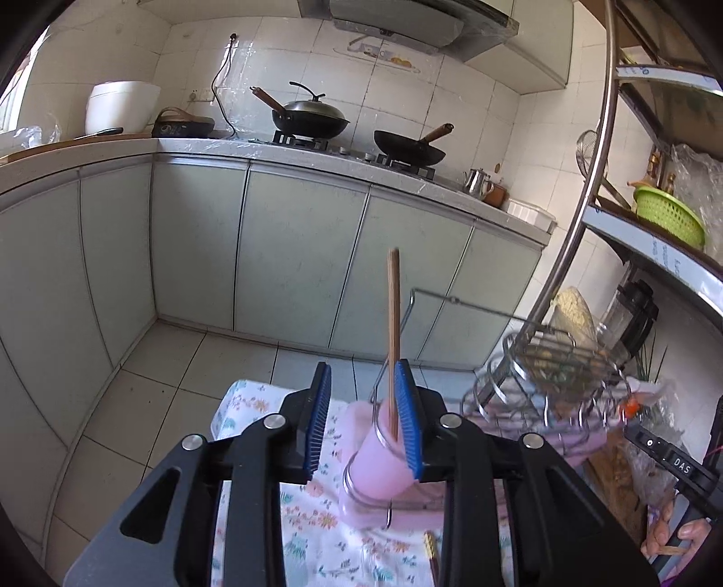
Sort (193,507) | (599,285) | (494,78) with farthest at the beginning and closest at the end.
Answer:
(494,78) → (599,285) → (193,507)

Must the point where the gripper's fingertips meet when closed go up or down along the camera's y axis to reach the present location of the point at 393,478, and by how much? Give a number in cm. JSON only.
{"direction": "down", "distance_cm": 10.1}

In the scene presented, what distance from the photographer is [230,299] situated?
0.964m

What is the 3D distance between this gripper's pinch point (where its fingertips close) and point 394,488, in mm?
138

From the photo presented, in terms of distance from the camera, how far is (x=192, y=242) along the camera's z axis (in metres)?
0.833

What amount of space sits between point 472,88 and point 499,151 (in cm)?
38.8

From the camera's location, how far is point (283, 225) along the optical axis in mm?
852

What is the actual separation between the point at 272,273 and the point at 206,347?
1.408 ft

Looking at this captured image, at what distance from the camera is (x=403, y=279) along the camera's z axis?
991 mm

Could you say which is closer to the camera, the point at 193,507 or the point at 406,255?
the point at 193,507

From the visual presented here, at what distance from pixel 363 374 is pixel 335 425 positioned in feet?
2.671

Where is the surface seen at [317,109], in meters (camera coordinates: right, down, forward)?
(-0.166, -0.713, 0.868)

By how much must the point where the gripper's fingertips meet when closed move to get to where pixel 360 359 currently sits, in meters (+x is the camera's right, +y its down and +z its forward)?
(-0.005, 0.233, 1.063)

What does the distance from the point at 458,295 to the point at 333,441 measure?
865 mm

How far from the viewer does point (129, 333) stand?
749 millimetres

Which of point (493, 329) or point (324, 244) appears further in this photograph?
point (493, 329)

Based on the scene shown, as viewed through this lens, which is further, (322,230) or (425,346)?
(425,346)

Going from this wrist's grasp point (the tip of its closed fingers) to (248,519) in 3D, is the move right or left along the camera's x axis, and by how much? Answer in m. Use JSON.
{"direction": "left", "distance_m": 0.023}

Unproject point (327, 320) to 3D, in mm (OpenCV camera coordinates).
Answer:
(-129, 88, 1054)

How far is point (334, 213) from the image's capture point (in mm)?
852

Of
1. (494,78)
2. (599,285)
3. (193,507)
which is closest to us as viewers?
(193,507)

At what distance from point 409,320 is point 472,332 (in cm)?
31.5

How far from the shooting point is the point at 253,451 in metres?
0.061

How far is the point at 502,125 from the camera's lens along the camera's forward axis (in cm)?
118.6

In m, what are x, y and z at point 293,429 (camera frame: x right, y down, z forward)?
(-0.020, 0.040, 0.076)

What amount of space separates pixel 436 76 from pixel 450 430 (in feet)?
5.174

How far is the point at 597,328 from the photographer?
51.2 centimetres
